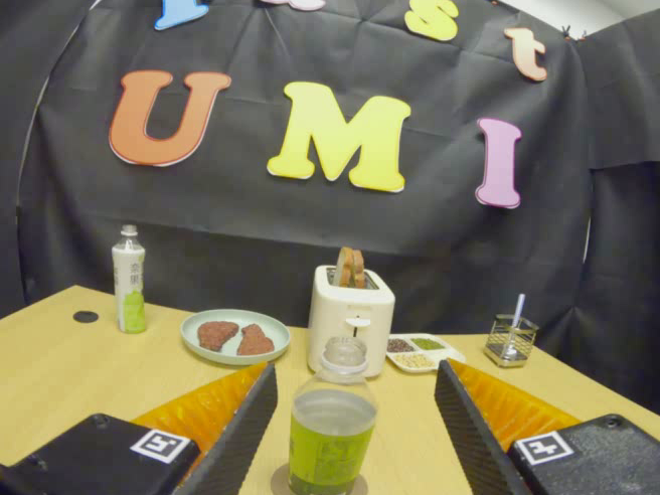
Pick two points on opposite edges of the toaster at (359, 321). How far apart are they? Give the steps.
True span ~ 12.1 cm
Edges: (310, 316), (390, 325)
Span in pixels = sqrt((390 - 310)**2 + (325 - 316)**2) = 81 px
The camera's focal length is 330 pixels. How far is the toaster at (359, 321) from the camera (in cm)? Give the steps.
Depth = focal length * true span / span in pixels = 330 * 12.1 / 81 = 49.3 cm
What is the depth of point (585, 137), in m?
0.93
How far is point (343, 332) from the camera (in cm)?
45.7
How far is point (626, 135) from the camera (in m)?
0.77
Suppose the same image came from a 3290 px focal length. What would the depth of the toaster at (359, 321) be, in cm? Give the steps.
Depth = focal length * true span / span in pixels = 3290 * 12.1 / 81 = 491.5 cm
